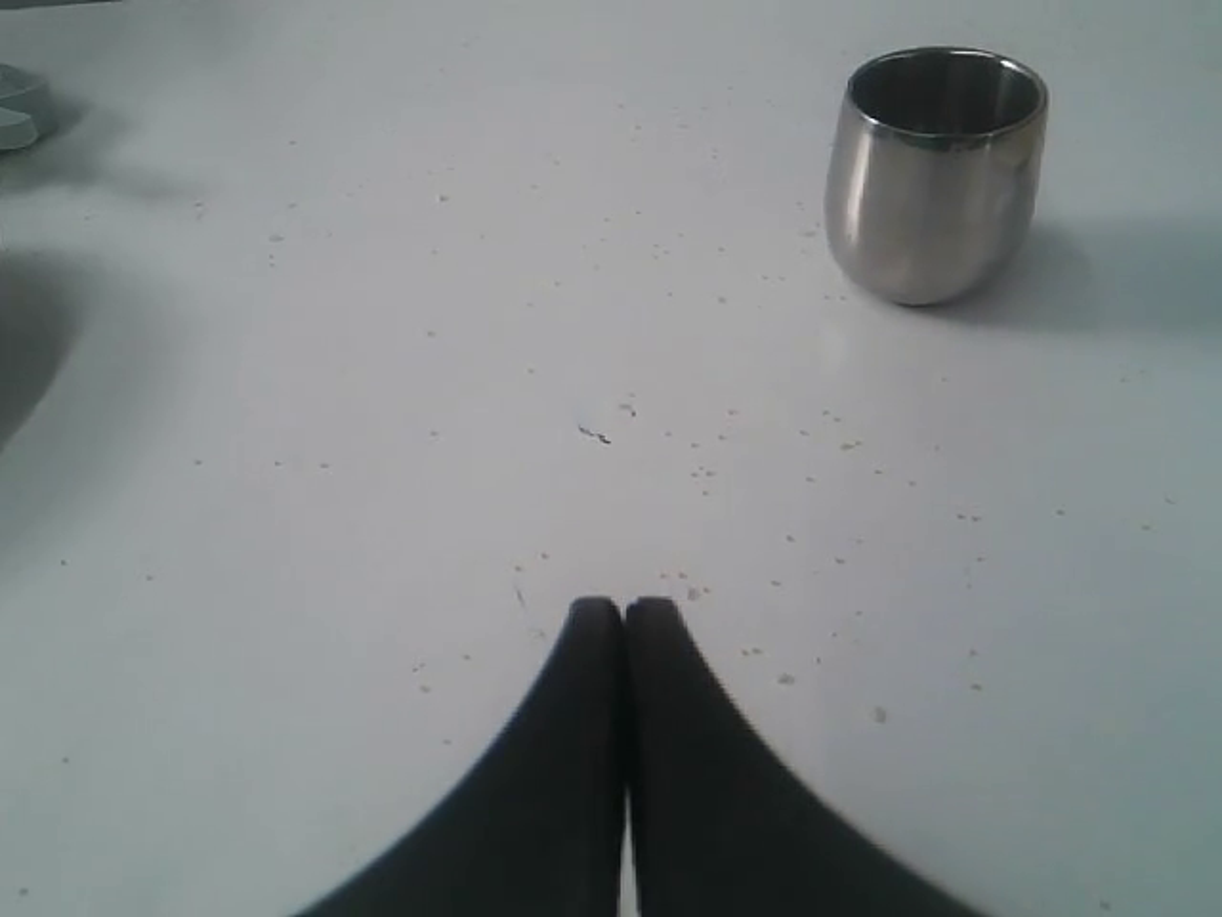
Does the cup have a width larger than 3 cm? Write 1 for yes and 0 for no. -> 1
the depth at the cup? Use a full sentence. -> The cup appears at a camera distance of 31.5 cm.
